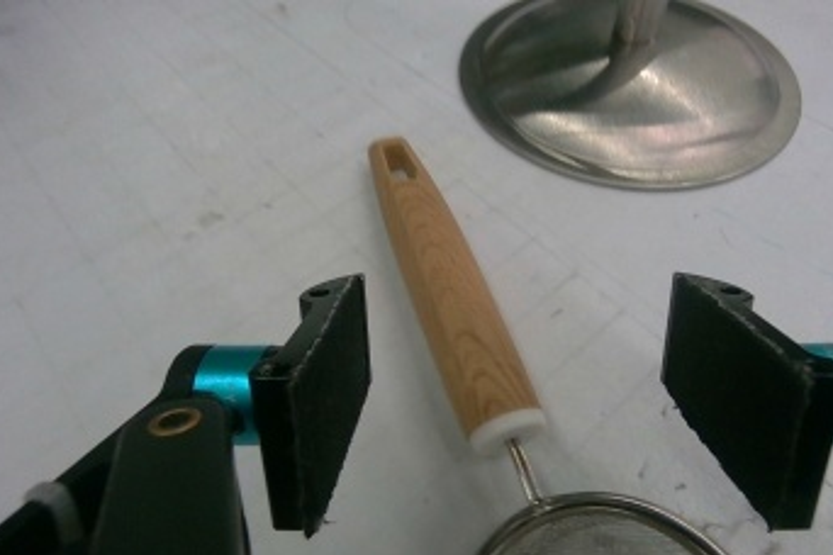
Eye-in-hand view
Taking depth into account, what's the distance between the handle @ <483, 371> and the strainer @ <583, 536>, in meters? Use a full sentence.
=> The real-world distance between the handle @ <483, 371> and the strainer @ <583, 536> is approximately 0.047 m.
